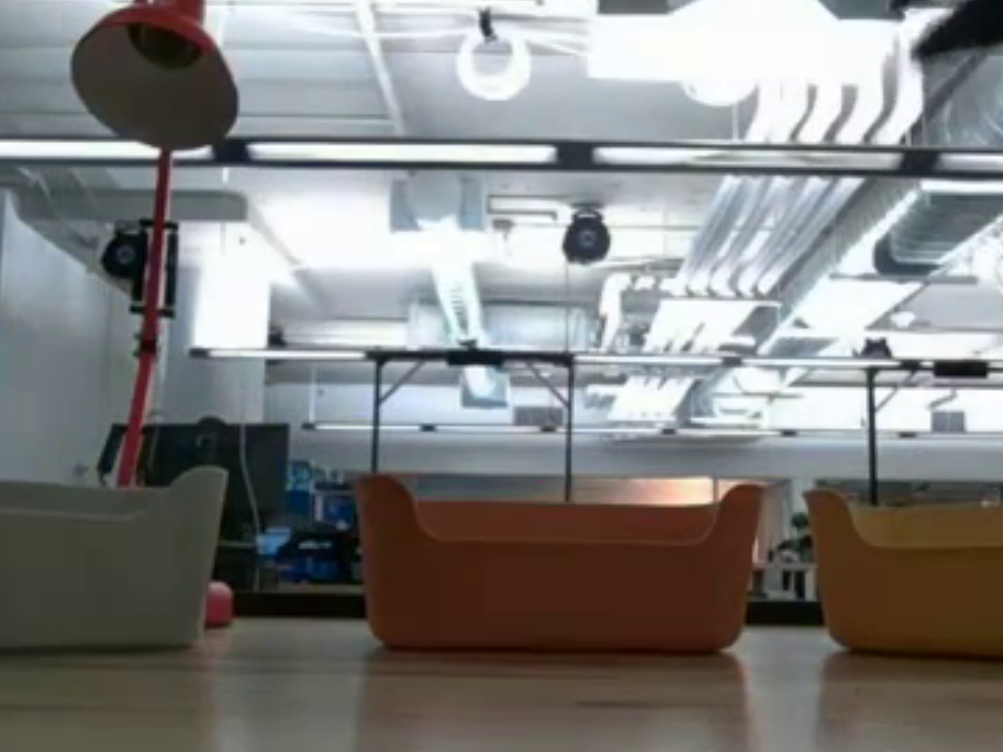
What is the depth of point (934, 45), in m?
0.518
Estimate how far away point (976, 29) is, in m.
0.510
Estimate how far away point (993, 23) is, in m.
0.507
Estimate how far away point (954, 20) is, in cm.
51.6
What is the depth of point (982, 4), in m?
0.512
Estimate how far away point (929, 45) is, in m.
0.519
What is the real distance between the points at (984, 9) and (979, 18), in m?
0.006
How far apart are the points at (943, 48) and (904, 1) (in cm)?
5.5
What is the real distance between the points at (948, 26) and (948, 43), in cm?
1.1
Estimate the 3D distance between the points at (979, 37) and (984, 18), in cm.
1.2
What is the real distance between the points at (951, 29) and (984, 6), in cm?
2.0
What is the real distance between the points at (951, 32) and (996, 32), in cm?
2.3
